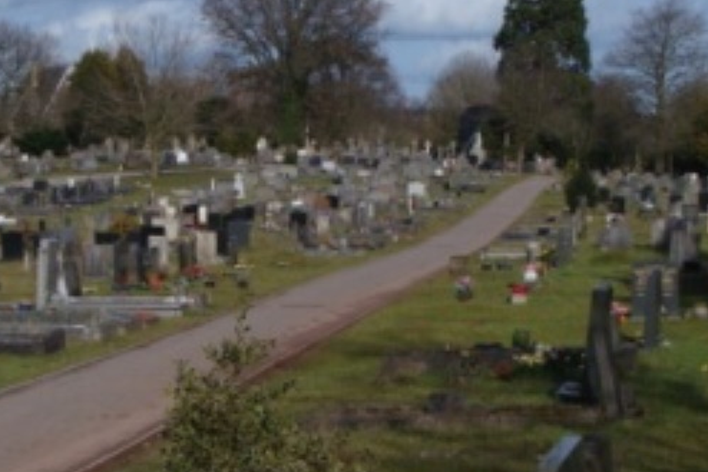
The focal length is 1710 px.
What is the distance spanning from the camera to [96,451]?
55.2 ft

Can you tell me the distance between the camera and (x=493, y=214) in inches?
2629

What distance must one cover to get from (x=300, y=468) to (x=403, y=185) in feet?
188

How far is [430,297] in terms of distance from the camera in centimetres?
3301

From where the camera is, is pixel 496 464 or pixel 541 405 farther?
pixel 541 405

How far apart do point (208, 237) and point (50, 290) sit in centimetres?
1014

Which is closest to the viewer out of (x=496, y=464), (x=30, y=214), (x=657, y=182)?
(x=496, y=464)

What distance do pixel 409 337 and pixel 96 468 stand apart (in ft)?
35.9

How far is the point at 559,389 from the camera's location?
18727mm

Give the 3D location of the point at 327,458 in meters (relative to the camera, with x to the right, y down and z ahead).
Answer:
(-0.18, 1.51, 11.55)

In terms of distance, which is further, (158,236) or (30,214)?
(30,214)

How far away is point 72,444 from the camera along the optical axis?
56.6 ft

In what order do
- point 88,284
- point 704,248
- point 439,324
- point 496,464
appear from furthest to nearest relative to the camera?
1. point 704,248
2. point 88,284
3. point 439,324
4. point 496,464

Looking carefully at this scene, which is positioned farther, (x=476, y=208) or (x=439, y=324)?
(x=476, y=208)

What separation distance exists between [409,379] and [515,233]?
1218 inches

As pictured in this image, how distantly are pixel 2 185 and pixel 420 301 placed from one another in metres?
36.4

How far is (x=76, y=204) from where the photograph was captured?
61803 mm

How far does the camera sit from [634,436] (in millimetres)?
15931

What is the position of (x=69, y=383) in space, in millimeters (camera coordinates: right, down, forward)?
(-3635, 1886, 21644)

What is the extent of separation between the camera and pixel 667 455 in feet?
49.1

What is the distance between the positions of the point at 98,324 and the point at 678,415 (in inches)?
454

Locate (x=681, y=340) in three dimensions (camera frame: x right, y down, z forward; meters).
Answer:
(4.66, 1.49, 24.55)

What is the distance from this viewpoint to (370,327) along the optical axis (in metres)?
27.7
